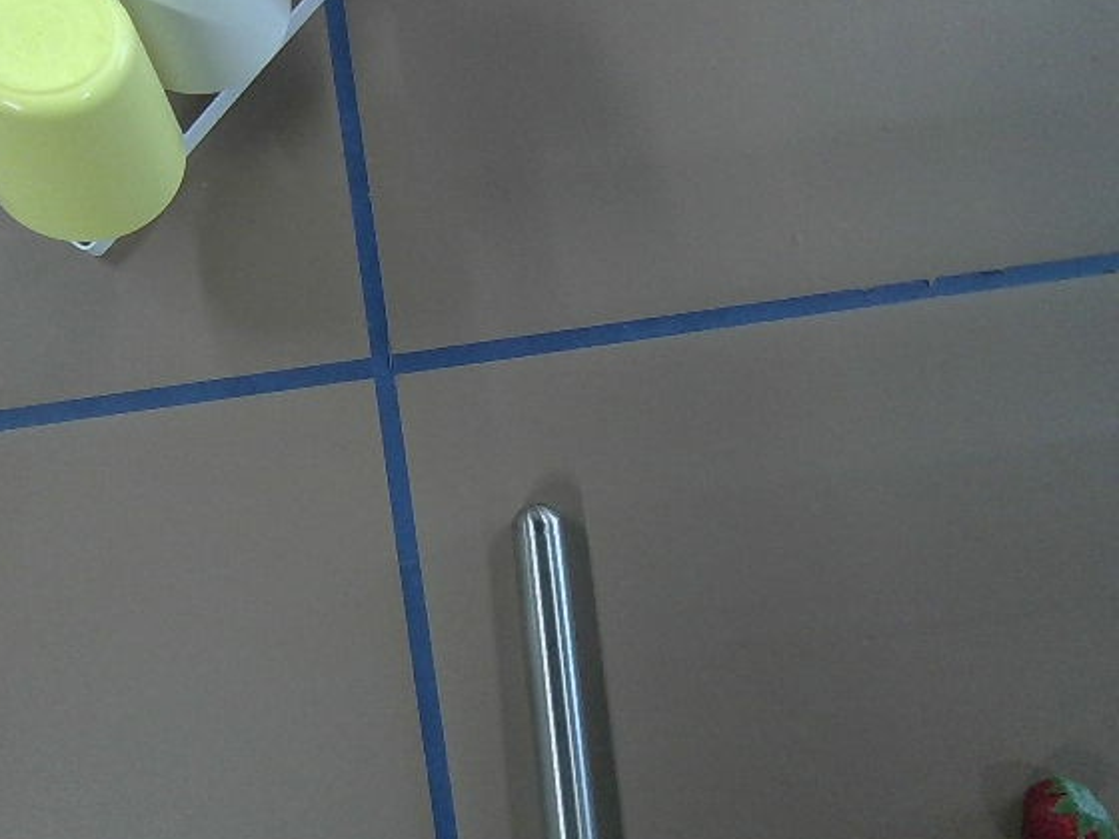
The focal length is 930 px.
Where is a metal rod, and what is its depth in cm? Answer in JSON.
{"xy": [540, 532], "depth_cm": 41.9}
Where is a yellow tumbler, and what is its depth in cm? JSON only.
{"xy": [72, 124], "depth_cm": 30.2}
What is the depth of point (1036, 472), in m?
0.44
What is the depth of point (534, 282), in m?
0.45
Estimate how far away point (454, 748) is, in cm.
42.4
